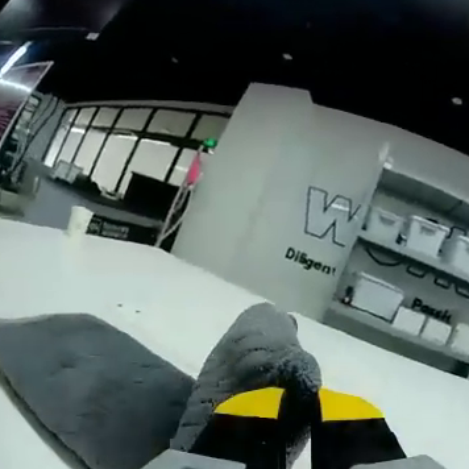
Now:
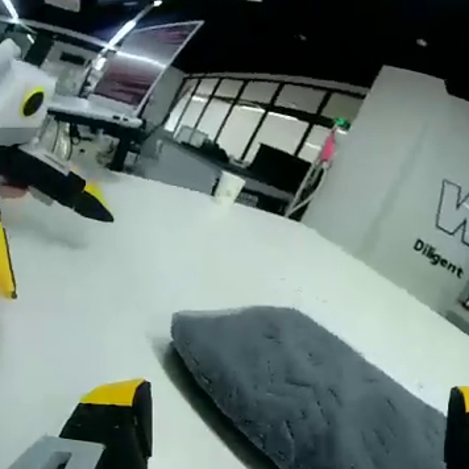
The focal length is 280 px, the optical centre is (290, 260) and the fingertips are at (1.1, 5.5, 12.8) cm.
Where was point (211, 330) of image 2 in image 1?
[16, 332]
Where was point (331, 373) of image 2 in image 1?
[107, 362]
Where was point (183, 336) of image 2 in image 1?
out of view
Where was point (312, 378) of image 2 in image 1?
[90, 366]
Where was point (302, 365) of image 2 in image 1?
[84, 356]
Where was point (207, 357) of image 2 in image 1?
[9, 348]
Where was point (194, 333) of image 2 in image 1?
[4, 332]
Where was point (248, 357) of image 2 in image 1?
[41, 352]
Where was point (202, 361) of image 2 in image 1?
[6, 351]
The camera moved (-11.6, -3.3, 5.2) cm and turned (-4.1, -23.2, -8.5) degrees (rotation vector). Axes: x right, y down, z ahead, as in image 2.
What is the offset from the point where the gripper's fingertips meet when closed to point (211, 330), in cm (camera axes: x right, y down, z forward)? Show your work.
Same point in image 1: (16, 332)
Lens distortion: too large to triangulate
Depth by eye ≈ 19.1 cm
Right of the camera ≈ -5.7 cm
Down from the camera ≈ 5.0 cm
Offset = (right, down, depth) - fingertips = (-5.7, 5.0, 19.1) - (1.1, 5.5, 12.8) = (-6.8, -0.5, 6.3) cm
Between the fingers? no
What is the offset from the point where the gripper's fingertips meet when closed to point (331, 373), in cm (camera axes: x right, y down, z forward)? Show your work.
Same point in image 1: (107, 362)
Lens distortion: too large to triangulate
Depth by eye ≈ 20.8 cm
Right of the camera ≈ 3.2 cm
Down from the camera ≈ 8.9 cm
Offset = (right, down, depth) - fingertips = (3.2, 8.9, 20.8) - (1.1, 5.5, 12.8) = (2.1, 3.4, 8.0) cm
Between the fingers? no
